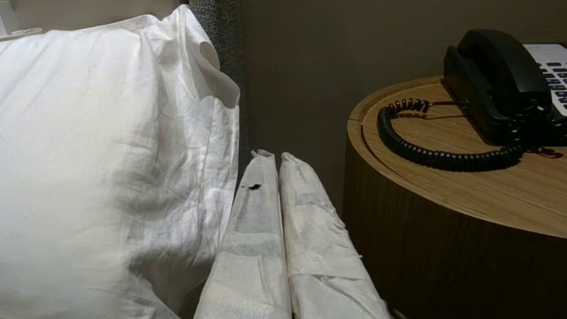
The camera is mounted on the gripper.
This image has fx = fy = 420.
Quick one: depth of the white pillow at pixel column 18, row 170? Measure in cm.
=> 31.0 cm
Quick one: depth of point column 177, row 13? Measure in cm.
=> 50.2 cm
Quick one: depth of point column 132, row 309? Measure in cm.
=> 28.0 cm
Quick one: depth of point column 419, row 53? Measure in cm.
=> 75.4 cm
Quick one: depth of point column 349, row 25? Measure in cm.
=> 72.5 cm
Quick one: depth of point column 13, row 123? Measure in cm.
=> 35.0 cm
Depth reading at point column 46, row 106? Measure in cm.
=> 36.9 cm
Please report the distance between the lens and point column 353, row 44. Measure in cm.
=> 74.3 cm
